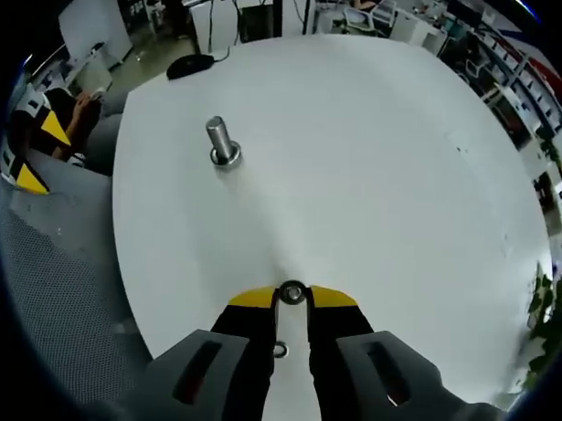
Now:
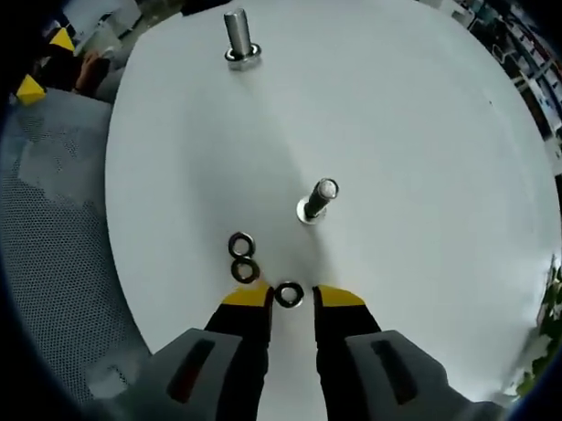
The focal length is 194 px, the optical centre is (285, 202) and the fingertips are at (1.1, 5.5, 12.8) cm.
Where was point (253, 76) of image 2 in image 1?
[236, 173]
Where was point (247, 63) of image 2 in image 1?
[230, 165]
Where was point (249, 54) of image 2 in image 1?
[231, 157]
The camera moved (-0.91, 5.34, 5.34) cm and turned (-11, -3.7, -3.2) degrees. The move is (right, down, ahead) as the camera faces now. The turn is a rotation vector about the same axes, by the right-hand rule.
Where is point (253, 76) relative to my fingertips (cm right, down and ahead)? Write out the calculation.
Same point in image 1: (236, 173)
Lens distortion: too large to triangulate
Estimated depth ≈ 15.7 cm
Right of the camera ≈ -3.1 cm
Down from the camera ≈ -12.2 cm
Offset = (right, down, depth) − fingertips = (-3.1, -12.2, 15.7) − (1.1, 5.5, 12.8) = (-4.2, -17.7, 2.9) cm
Is that point where the fingertips would close? no
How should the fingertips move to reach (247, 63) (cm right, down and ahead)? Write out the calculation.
Same point in image 1: (230, 165)
Lens distortion: too large to triangulate
Estimated depth ≈ 15.1 cm
Right of the camera ≈ -3.8 cm
Down from the camera ≈ -13.5 cm
Offset = (right, down, depth) − fingertips = (-3.8, -13.5, 15.1) − (1.1, 5.5, 12.8) = (-4.9, -19.0, 2.3) cm
Is that point where the fingertips would close? no
